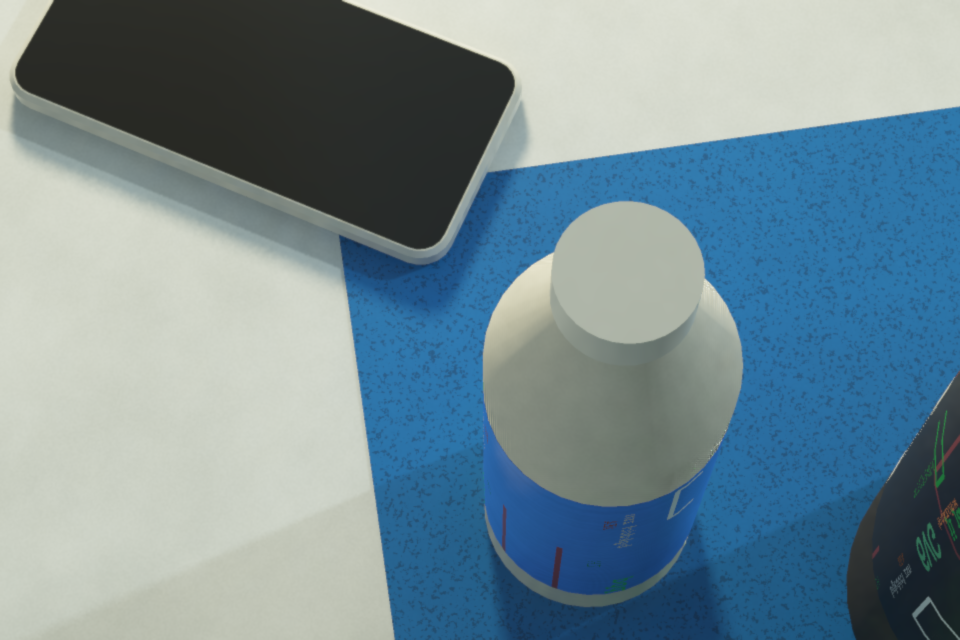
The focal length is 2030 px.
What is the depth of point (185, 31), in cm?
60.0
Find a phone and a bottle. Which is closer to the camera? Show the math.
Phone: pixel (285, 106), depth ≈ 59.2 cm
Bottle: pixel (605, 406), depth ≈ 41.8 cm
Depths: 41.8 < 59.2
Closer: bottle
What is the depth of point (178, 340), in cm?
57.6
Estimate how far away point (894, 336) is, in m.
0.575
